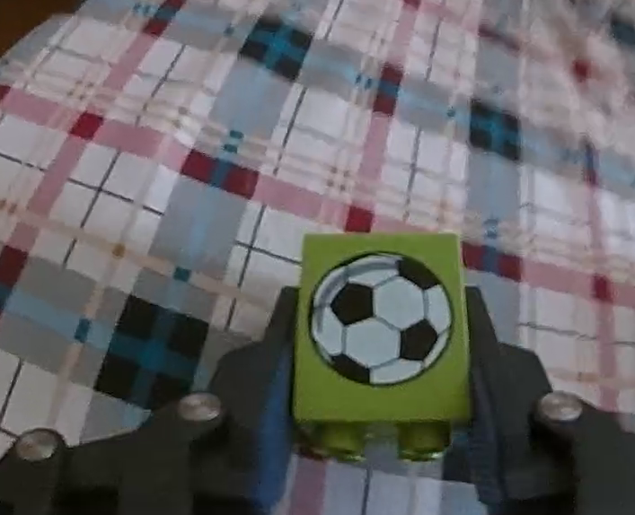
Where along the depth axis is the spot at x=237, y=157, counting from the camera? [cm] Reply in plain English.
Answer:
Roughly 15.1 cm from the viewpoint.
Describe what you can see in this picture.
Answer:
A green toy block with a soccer ball printed on it is between my dark gripper fingers, above a plaid cloth.
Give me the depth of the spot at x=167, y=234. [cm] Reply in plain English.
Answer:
Around 13.6 cm.
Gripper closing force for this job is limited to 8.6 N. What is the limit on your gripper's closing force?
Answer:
The closing force is limited to 8.6 N.
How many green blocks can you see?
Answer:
One
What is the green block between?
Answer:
Your gripper's two fingers
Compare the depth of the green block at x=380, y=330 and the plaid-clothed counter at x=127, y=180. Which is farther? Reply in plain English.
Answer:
The more distant is the plaid-clothed counter.
